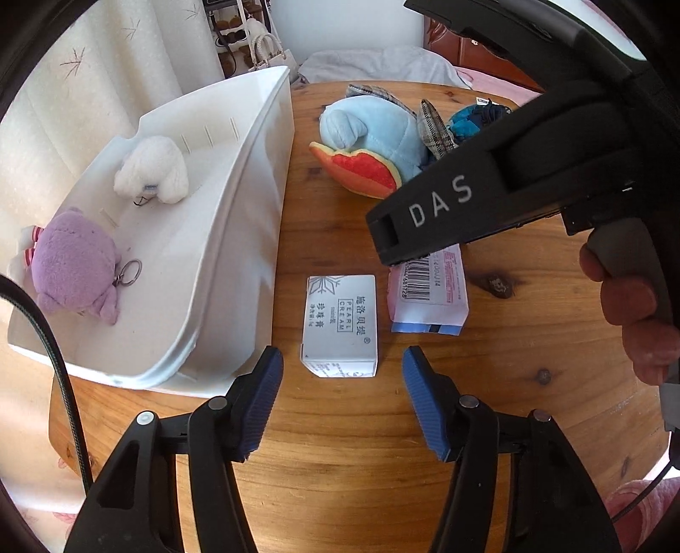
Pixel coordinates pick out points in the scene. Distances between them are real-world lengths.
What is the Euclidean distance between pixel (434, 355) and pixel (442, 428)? 7.8 centimetres
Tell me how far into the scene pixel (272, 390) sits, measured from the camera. 9.8 centimetres
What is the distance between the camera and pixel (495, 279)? 16.3 centimetres
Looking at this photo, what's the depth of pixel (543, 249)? 17.6 centimetres
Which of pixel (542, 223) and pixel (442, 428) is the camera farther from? pixel (542, 223)
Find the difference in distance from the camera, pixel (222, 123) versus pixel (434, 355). 9.1 centimetres
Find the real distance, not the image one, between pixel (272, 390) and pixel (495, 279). 16.0 centimetres
